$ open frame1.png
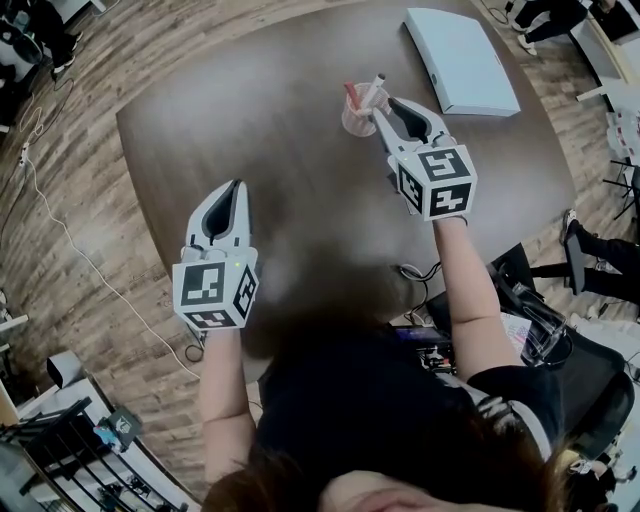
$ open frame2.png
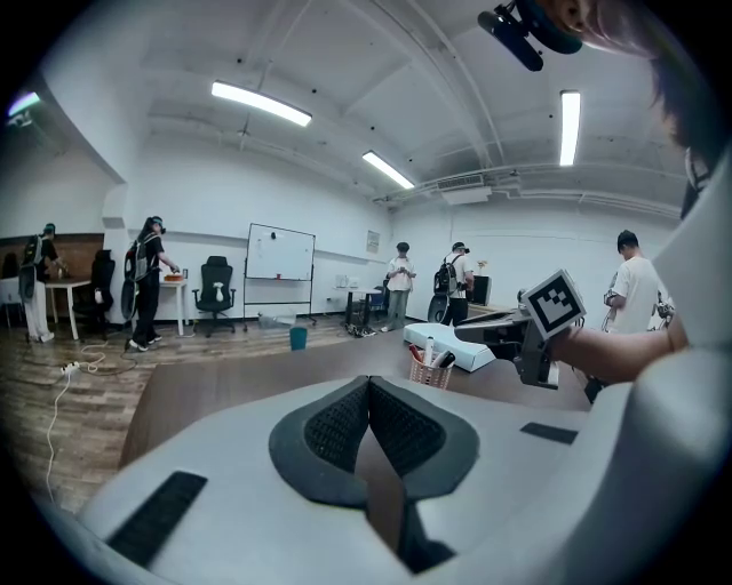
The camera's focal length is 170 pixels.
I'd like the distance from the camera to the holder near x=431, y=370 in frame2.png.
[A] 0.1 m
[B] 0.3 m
[B] 0.3 m
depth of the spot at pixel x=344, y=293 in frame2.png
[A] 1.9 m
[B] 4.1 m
[B] 4.1 m
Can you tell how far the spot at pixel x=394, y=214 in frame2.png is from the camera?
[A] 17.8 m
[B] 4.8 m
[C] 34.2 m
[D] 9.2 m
[B] 4.8 m
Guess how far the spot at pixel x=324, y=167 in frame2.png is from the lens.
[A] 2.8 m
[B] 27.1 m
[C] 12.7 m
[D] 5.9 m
[A] 2.8 m
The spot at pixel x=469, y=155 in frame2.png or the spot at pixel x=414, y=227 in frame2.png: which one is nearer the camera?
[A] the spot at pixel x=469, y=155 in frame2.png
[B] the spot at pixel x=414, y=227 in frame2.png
[A] the spot at pixel x=469, y=155 in frame2.png
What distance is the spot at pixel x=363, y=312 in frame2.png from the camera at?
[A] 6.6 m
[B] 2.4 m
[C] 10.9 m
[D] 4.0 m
[D] 4.0 m
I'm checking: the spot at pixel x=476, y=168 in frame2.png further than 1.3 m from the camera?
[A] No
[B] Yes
[B] Yes
